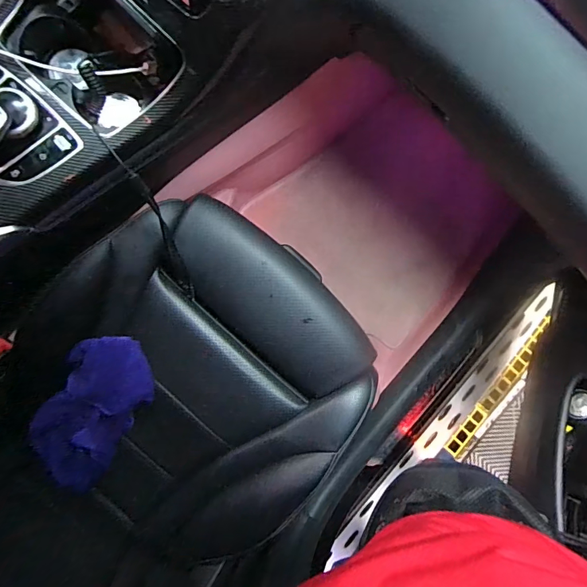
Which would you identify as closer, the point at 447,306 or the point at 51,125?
the point at 51,125

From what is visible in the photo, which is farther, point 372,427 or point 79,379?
point 372,427

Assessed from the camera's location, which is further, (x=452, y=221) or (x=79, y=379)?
(x=452, y=221)

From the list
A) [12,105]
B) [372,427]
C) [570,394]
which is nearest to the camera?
[12,105]

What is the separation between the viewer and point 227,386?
684 millimetres

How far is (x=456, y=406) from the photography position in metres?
1.02

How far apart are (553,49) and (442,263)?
0.60 meters

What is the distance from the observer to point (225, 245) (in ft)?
2.04

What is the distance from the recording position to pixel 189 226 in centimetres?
61.4

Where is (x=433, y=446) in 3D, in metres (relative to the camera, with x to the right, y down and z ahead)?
(0.337, 0.369, 1.028)

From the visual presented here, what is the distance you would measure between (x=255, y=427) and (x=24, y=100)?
1.766ft

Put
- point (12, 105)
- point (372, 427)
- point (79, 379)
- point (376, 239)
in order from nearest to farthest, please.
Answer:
point (12, 105) → point (79, 379) → point (372, 427) → point (376, 239)

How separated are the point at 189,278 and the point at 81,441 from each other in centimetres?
28.8

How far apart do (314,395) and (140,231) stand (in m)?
0.36

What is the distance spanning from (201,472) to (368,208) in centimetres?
62.4

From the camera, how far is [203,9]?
458 millimetres

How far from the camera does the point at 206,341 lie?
65.5 cm

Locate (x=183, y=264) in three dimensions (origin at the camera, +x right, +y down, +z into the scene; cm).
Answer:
(-16.2, -4.3, 62.7)

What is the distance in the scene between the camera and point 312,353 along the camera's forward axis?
25.61 inches

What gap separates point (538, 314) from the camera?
3.540 feet

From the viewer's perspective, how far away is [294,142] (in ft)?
2.90

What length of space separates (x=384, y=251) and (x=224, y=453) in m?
0.54

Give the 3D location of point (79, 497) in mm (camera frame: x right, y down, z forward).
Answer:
(-328, 313, 653)
